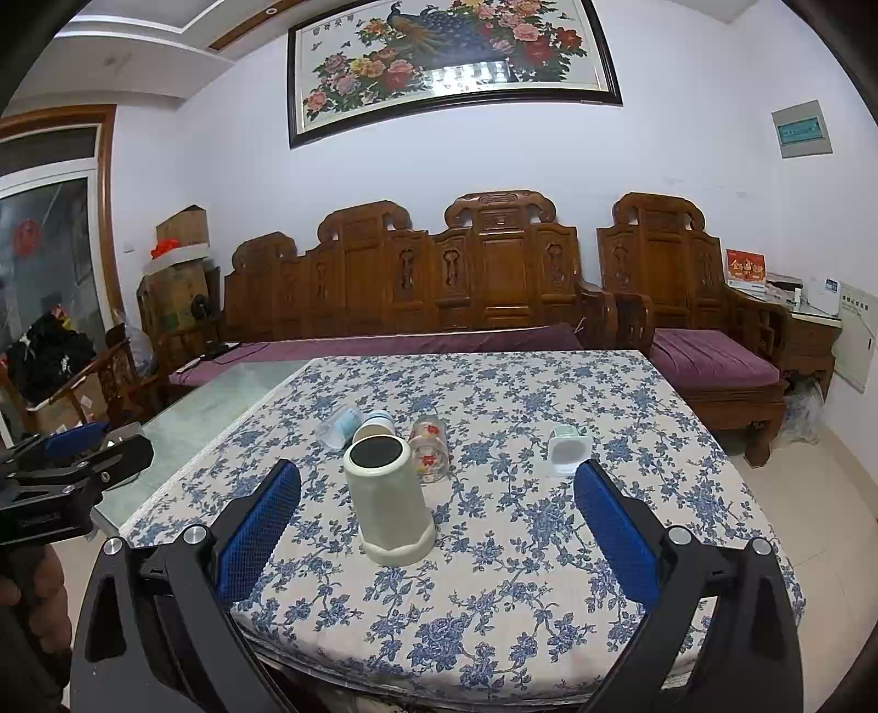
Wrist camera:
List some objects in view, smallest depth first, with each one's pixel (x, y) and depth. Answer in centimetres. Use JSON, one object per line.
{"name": "white plastic cup", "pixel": [397, 526], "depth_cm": 31.8}
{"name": "white plastic cup", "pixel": [567, 449], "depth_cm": 43.1}
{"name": "clear plastic cup", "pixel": [427, 441], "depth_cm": 46.6}
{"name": "white plastic cup", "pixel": [376, 422], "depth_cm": 52.0}
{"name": "clear plastic cup", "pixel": [334, 433], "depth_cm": 56.2}
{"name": "wooden armchair", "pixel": [721, 348], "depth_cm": 97.6}
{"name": "wooden sofa", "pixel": [502, 260], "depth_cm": 149.0}
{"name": "cardboard box", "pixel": [165, 296], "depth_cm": 157.3}
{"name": "cardboard box", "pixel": [189, 226], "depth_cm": 169.7}

